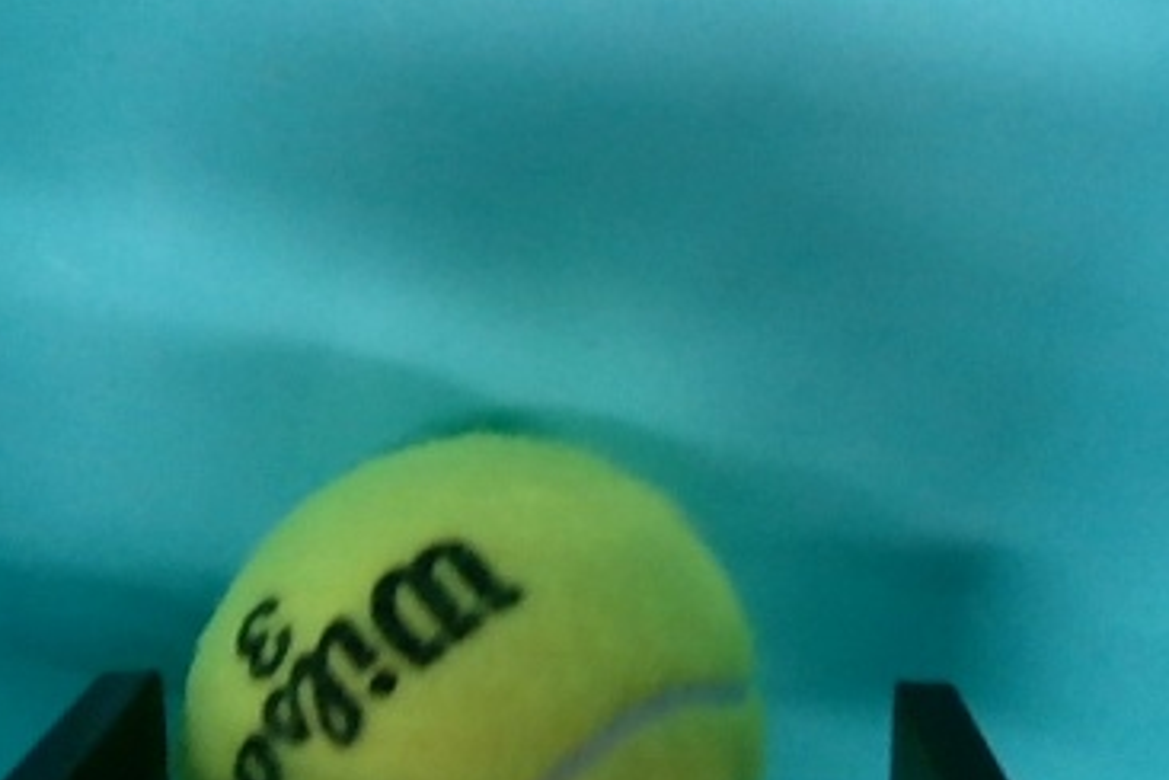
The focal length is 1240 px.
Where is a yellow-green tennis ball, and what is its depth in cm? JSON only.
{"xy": [471, 717], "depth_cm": 12.6}
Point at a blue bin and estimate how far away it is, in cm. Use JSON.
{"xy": [707, 62], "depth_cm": 15.8}
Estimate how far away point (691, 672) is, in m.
0.134
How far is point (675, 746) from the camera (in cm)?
13.1
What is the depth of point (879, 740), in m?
0.192
